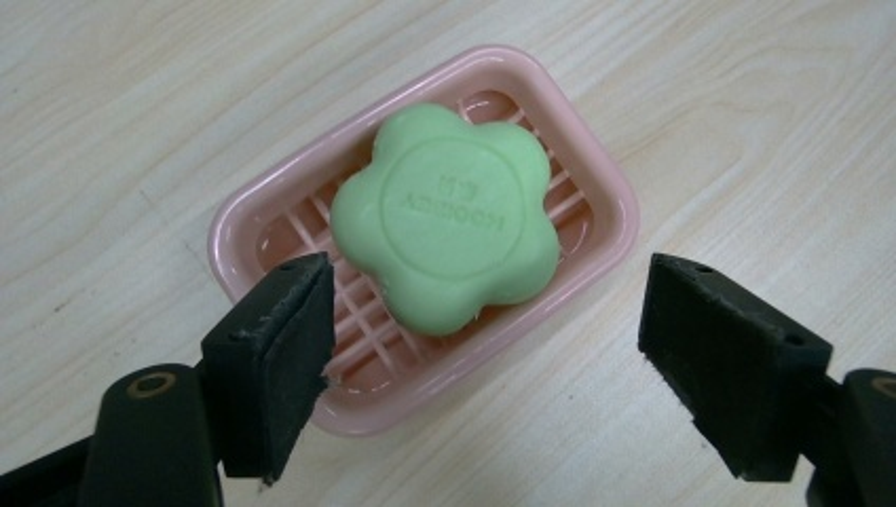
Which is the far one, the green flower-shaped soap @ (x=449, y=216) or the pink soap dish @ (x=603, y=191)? The pink soap dish
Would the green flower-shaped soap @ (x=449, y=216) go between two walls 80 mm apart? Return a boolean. True
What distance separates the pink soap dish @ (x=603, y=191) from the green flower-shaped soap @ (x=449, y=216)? About 0.06 m
